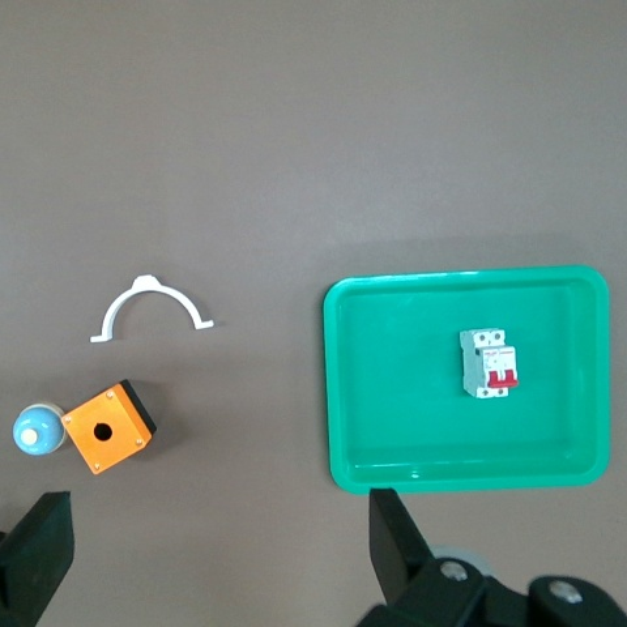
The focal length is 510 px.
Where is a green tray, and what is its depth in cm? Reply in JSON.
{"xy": [409, 431], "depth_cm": 63.2}
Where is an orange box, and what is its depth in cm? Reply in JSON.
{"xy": [110, 427], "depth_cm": 58.7}
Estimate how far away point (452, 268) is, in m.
0.62
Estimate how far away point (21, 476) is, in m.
0.65
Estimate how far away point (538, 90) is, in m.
0.60
